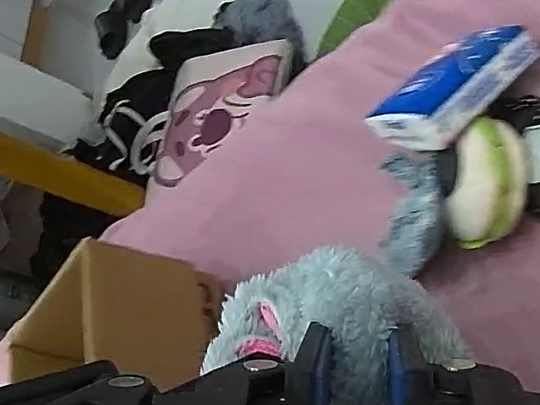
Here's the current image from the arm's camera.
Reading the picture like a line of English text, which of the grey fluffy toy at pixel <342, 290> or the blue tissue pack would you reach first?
The grey fluffy toy
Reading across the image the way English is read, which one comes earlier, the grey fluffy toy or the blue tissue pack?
The grey fluffy toy
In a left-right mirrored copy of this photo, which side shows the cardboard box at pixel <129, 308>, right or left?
Right
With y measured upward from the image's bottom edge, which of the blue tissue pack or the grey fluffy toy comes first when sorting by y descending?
The blue tissue pack
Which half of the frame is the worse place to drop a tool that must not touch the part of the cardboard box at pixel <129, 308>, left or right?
Left
